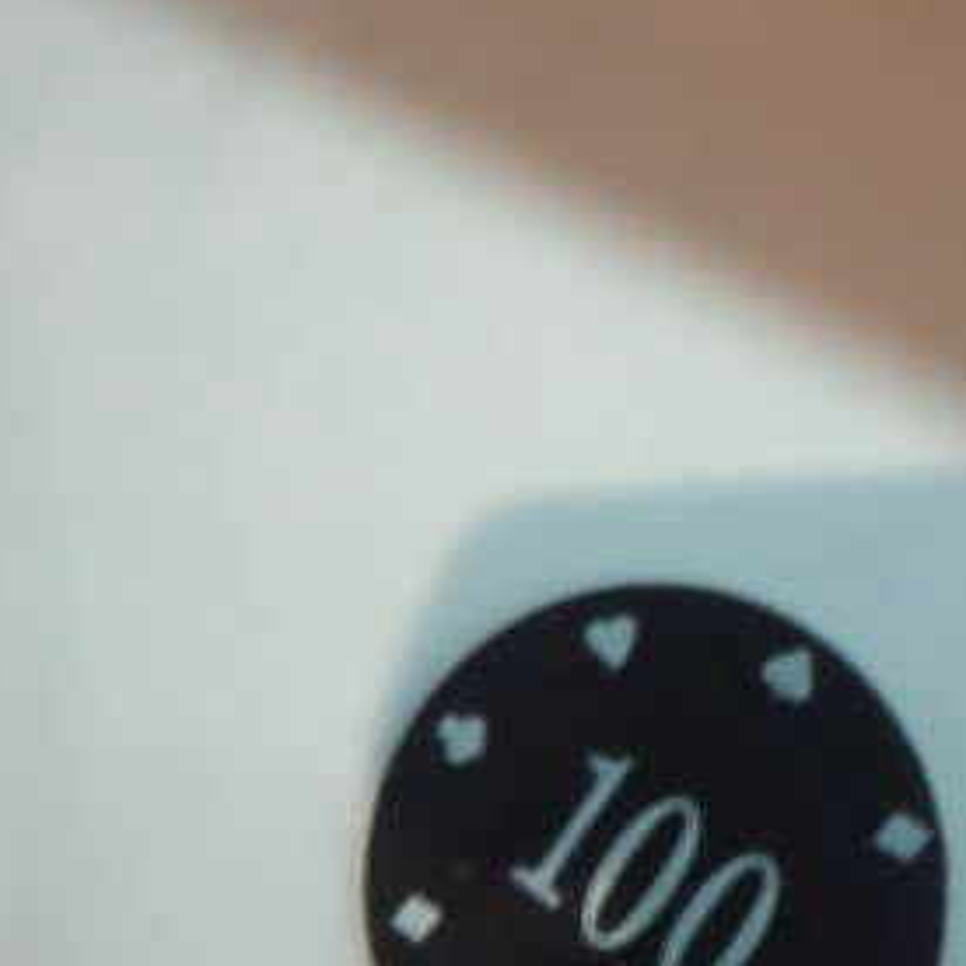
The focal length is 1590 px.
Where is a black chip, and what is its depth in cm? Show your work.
Pixel: (652, 883)
Opposite edges: (365, 889), (943, 889)
Apparent size = 943 − 365 = 578 px
Actual size ≈ 3.9 cm
Distance from the camera = focal length × actual size / apparent size = 1590 × 3.9 / 578 = 10.7 cm
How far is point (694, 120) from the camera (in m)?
0.116
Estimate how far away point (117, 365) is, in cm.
12.6
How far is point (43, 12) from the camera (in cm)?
13.5
